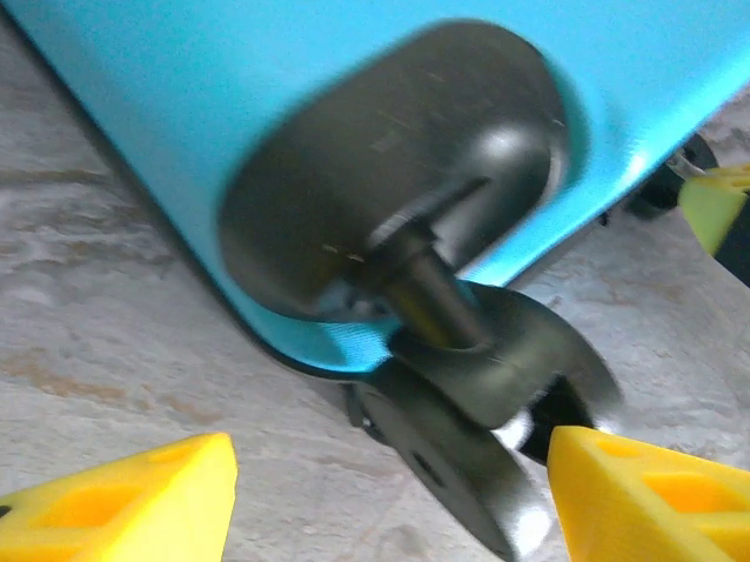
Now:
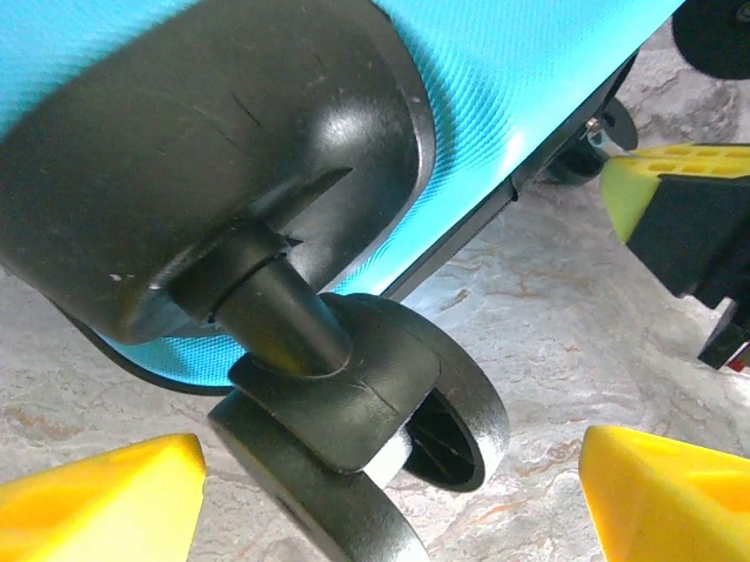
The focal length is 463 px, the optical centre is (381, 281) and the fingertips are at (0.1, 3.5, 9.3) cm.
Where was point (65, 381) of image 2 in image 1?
[208, 373]
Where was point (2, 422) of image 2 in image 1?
[159, 407]
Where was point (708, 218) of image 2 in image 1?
out of view
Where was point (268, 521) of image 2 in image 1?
[385, 509]
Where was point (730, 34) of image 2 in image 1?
out of view
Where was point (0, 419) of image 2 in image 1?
[158, 404]
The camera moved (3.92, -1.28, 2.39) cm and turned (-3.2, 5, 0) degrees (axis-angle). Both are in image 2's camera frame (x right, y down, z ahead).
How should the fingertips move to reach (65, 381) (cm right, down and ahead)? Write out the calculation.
Match in image 1: (208, 373)
Lens distortion: small
Corrected for the turn = (208, 373) rotated by (3.2, -5, 0) degrees = (162, 349)
Shift in x = 162 - 65 = 97 px
Pixels from centre = 162 - 381 = -219 px
Depth = (focal length * move right - pixels from centre * move ahead) / shift = (463 * 3.92 - (-219) * 2.39) / 97 = (1814.96 - (-523.41)) / 97 = 2338.37 / 97 = 24.1 cm
Right of the camera ~ -16.8 cm
Down from the camera ~ 5.2 cm
From the fingertips = (right, down, depth) - fingertips = (-16.8, 5.2, 24.1) - (0.1, 3.5, 9.3) = (-16.9, 1.7, 14.8) cm
Between the fingers? no
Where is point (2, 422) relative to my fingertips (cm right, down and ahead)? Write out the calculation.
Match in image 1: (159, 407)
Lens distortion: small
Corrected for the turn = (159, 407) rotated by (3.2, -5, 0) degrees = (111, 385)
Shift in x = 111 - 2 = 109 px
Pixels from centre = 111 - 381 = -270 px
Depth = (focal length * move right - pixels from centre * move ahead) / shift = (463 * 3.92 - (-270) * 2.39) / 109 = (1814.96 - (-645.3)) / 109 = 2460.26 / 109 = 22.6 cm
Right of the camera ~ -18.8 cm
Down from the camera ~ 7.0 cm
From the fingertips = (right, down, depth) - fingertips = (-18.8, 7.0, 22.6) - (0.1, 3.5, 9.3) = (-18.9, 3.5, 13.3) cm
Between the fingers? no
